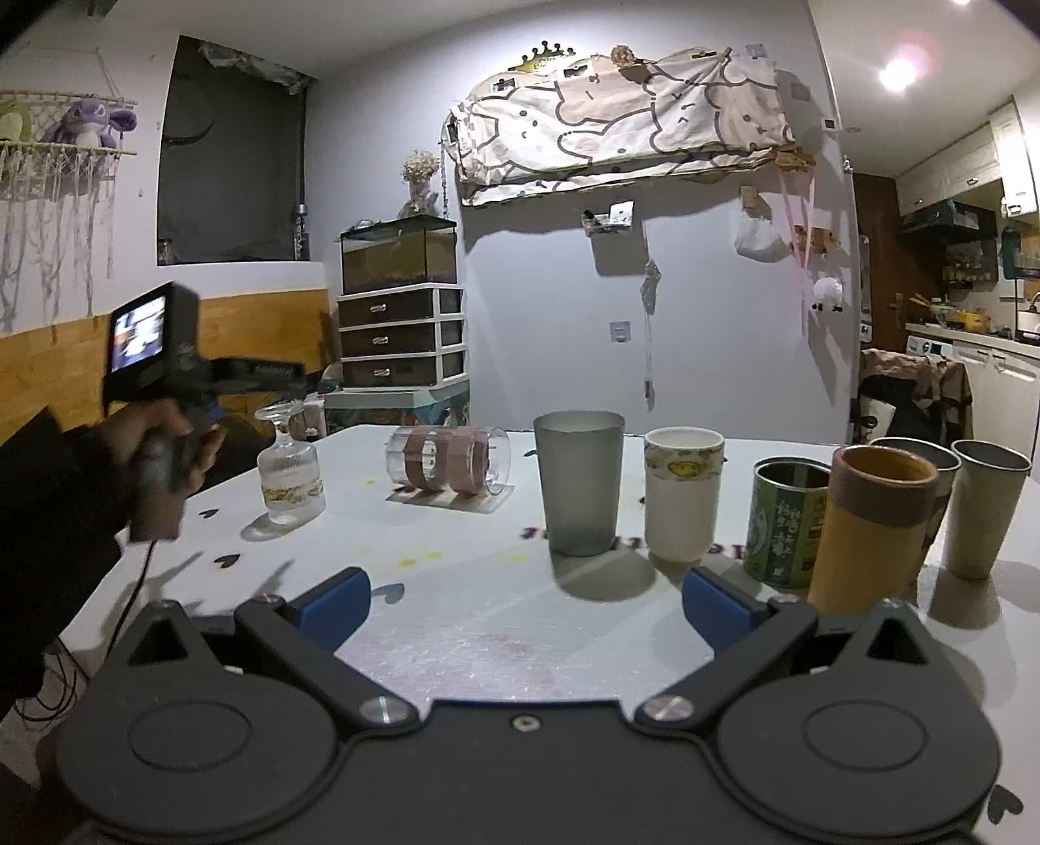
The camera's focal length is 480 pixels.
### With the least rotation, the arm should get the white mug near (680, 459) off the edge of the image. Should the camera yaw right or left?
left

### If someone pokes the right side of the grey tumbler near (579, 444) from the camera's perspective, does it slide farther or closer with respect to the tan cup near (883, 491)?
farther

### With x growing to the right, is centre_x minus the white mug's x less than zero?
yes

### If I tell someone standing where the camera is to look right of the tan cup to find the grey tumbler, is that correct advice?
no

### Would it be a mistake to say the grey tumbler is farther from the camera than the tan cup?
no

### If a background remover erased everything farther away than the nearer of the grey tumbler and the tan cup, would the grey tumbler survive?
no

